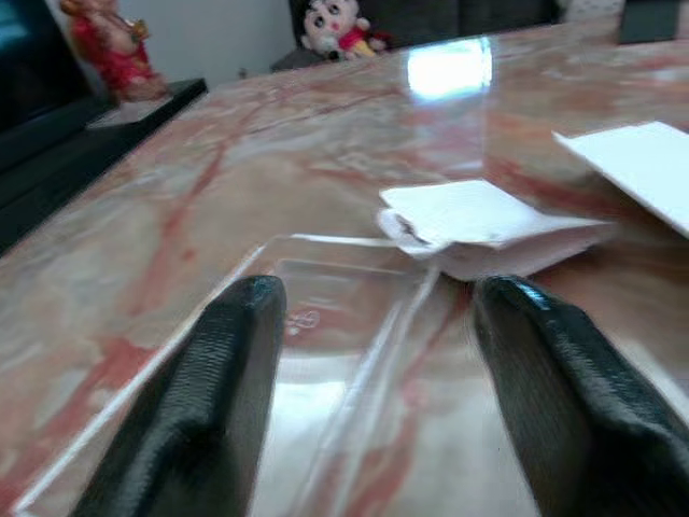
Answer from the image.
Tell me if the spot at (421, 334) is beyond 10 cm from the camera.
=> yes
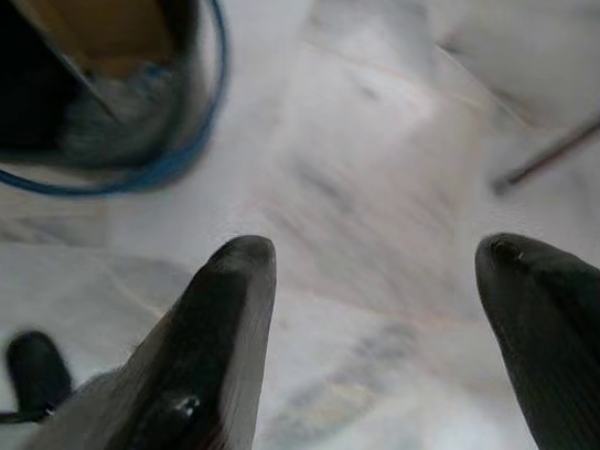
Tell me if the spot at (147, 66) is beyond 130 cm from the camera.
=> no
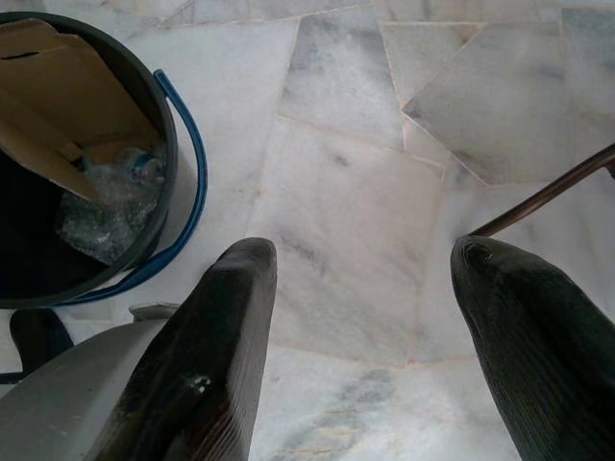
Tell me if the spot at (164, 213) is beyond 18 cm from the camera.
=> yes
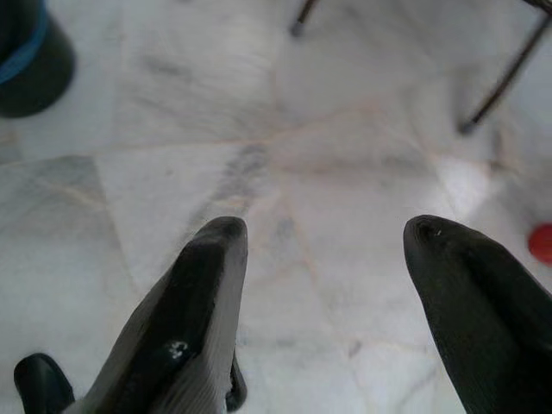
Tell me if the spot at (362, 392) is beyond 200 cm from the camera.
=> no
